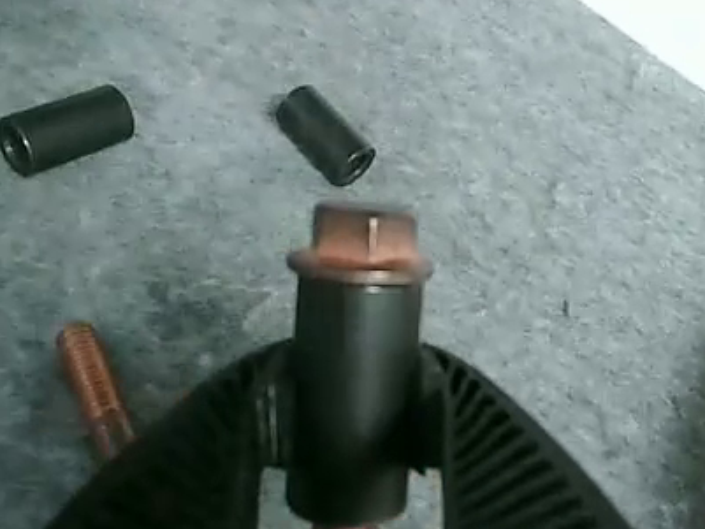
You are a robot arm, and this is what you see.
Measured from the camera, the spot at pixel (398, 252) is 11.7 cm away.
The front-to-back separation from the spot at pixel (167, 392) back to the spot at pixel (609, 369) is 5.7 cm.
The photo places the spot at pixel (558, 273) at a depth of 28.2 cm.
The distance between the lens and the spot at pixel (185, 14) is 29.8 cm.
